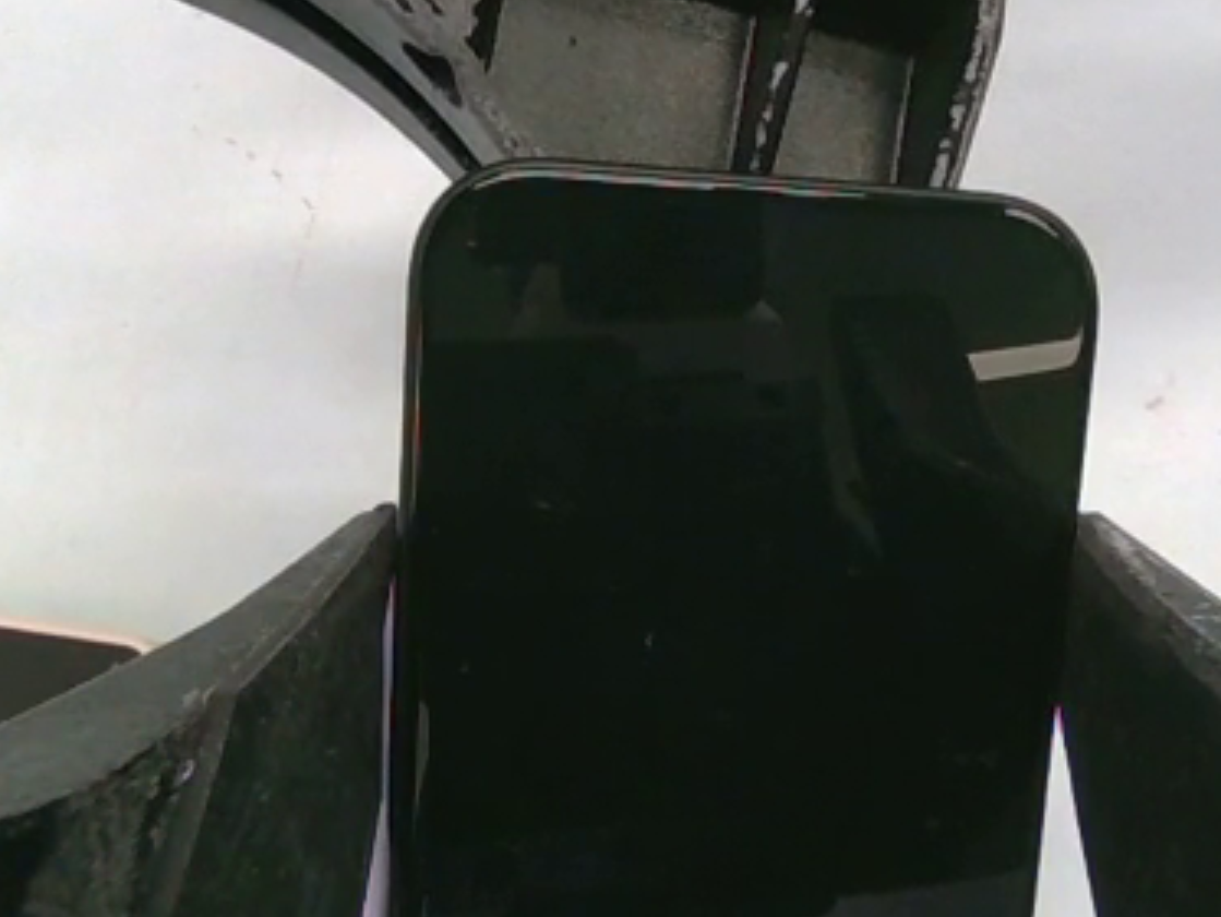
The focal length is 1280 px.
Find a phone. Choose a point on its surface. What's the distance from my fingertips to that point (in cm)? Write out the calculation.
Where the fingertips would meet: at (738, 542), depth: about 14.9 cm
Phone: at (738, 476), depth: about 13.4 cm
Ahead = object depth - fingertip depth = 13.4 - 14.9 = -1.5 cm
Right of the fingertips: about 0.0 cm
Down from the fingertips: about -0.9 cm
Distance = sqrt(ahead^2 + right^2 + down^2) = sqrt((-1.5)^2 + 0.0^2 + (-0.9)^2) = 1.7 cm
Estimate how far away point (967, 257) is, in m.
0.14
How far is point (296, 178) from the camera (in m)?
0.41
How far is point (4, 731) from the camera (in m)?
0.09
